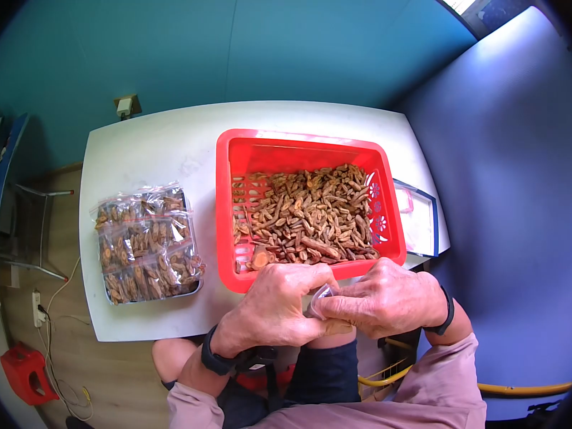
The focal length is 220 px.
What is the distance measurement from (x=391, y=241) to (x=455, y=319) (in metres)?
0.175

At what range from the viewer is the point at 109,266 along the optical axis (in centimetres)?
26.4

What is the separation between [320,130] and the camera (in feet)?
1.646

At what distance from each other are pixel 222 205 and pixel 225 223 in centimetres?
2.3

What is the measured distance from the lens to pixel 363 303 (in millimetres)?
173

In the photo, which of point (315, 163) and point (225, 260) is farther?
point (315, 163)

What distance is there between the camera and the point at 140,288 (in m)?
0.263

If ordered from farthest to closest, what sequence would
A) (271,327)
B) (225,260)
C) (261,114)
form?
(261,114), (225,260), (271,327)

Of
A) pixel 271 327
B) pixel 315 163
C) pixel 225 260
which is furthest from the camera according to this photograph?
pixel 315 163

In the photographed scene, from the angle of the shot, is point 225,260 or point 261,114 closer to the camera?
point 225,260

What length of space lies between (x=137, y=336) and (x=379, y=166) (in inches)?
21.96

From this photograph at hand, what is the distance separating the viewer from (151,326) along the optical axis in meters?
0.306

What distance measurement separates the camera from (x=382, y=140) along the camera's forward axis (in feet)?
1.790

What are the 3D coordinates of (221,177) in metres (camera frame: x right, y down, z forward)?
(-0.084, -0.049, 0.276)

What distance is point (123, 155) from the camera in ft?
1.213

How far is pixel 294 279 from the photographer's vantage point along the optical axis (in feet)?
0.630

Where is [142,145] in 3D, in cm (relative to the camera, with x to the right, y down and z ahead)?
(-31.1, -15.1, 38.5)

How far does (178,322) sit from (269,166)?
1.089 ft

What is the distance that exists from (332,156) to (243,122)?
0.217 metres

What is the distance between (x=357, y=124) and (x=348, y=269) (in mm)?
425

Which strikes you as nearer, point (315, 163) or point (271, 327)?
point (271, 327)

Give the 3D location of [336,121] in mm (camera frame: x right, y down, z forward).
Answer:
(134, -245, 531)

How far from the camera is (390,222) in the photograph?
344mm
